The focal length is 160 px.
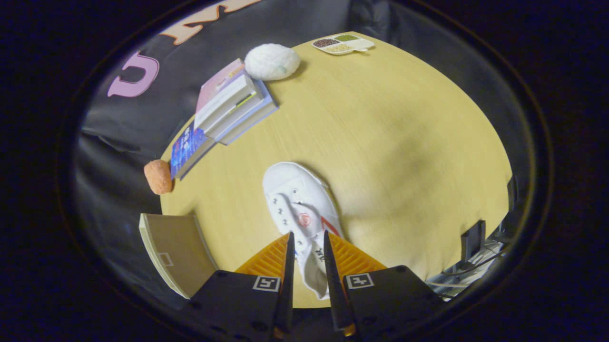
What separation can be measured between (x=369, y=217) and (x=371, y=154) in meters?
0.113

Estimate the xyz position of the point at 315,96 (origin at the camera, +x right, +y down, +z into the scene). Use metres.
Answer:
(0.013, -0.193, 0.285)

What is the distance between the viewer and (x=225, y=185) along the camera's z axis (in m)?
0.331

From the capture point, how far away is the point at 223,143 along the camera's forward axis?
0.343 metres

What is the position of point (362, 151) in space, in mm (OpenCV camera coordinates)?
(85, -48, 238)

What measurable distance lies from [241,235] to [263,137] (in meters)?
0.250

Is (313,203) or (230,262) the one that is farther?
(230,262)

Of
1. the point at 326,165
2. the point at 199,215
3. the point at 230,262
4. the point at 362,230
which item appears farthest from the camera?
the point at 199,215

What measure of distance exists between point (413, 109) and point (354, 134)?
0.135 m

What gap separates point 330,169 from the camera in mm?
252

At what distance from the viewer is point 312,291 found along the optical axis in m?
0.222

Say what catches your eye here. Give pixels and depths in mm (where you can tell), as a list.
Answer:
- white fluffy ball [271, 61]
- round yellow table [404, 142]: 215 mm
- orange ball [158, 176]
- white lace-up shoe [295, 199]
- beige storage box [176, 251]

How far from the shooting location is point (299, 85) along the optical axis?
307mm

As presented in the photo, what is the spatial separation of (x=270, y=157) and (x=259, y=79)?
9.57 inches

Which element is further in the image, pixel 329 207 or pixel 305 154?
pixel 305 154

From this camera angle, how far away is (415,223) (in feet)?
0.637

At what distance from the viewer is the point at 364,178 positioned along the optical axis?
0.232 metres

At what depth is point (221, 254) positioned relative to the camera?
31.8 cm
